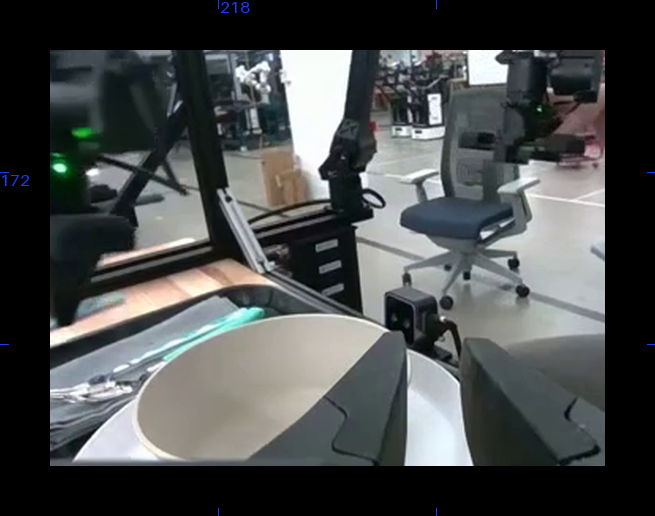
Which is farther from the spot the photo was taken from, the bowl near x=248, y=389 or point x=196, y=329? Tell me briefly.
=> Point x=196, y=329 lies farther out.
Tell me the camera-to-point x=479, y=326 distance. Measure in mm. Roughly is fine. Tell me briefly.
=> Depth: 1905 millimetres.
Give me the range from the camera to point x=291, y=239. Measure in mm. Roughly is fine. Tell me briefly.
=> It's roughly 834 millimetres from the lens.
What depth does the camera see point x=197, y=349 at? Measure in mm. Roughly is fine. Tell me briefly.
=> Depth: 380 millimetres.
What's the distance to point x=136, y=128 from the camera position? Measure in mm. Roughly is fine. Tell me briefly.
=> It's roughly 409 millimetres from the lens.
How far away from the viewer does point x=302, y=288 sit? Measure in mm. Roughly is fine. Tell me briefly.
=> The depth is 622 millimetres.
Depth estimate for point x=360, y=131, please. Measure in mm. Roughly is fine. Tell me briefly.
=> It's about 835 millimetres away.
